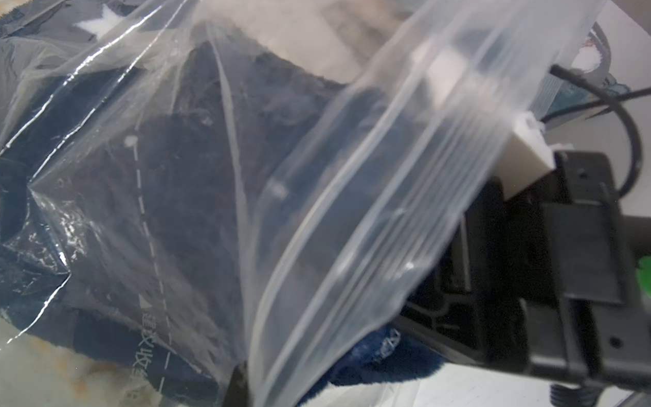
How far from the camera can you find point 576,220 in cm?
13.2

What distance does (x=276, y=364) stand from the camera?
0.076 meters

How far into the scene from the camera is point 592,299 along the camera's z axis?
0.127 metres

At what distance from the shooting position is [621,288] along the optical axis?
0.424ft

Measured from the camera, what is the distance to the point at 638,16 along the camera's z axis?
0.613m

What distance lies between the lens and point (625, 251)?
133 millimetres

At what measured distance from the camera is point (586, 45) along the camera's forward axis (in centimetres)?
48.9

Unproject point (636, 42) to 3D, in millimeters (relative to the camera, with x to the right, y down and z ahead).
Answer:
(392, -198, 525)

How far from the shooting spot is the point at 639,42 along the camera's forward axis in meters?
0.527

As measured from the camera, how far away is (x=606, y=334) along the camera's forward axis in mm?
124
